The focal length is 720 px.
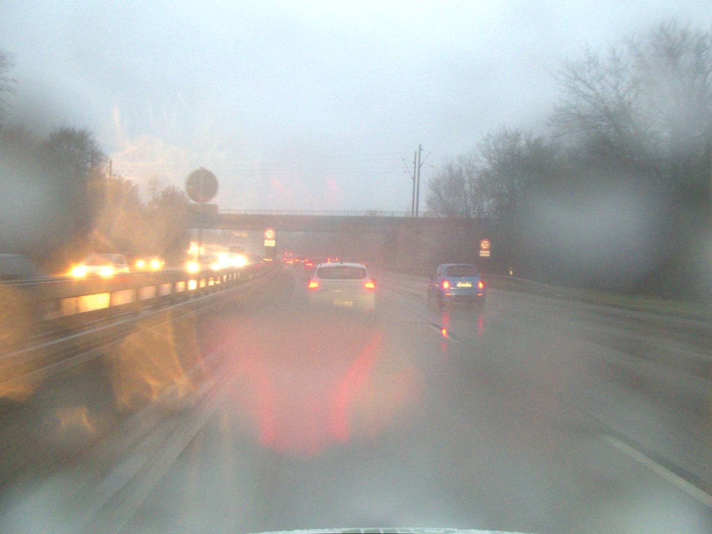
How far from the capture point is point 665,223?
22.3 meters

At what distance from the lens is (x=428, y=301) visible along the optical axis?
2366 centimetres

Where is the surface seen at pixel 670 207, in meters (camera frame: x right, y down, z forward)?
(9.82, -1.78, 22.34)

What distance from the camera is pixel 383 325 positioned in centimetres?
1634

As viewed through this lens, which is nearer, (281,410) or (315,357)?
(281,410)

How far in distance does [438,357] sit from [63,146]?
162 feet

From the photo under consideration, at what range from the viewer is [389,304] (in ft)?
53.4

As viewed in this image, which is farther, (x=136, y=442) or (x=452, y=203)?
(x=452, y=203)

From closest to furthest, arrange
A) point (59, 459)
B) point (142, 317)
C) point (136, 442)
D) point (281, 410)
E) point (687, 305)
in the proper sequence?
point (59, 459) < point (136, 442) < point (281, 410) < point (142, 317) < point (687, 305)

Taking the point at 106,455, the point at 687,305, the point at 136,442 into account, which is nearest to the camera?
the point at 106,455

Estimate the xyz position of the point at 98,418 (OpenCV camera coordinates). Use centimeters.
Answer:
(-230, 128, 644)

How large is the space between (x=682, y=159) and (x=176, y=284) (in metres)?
16.3

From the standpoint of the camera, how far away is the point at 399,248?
1634 centimetres

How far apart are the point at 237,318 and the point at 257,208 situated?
33399 mm

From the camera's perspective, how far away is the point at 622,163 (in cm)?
2262

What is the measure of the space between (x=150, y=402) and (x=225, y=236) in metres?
43.0

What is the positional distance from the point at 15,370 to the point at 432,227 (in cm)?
4612

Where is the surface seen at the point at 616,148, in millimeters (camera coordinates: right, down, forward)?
(8299, -3593, 22770)

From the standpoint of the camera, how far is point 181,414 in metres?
7.43

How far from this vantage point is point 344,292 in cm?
1627

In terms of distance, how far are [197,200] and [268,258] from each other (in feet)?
111

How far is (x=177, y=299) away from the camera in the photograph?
44.9 feet

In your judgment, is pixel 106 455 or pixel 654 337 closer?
pixel 106 455
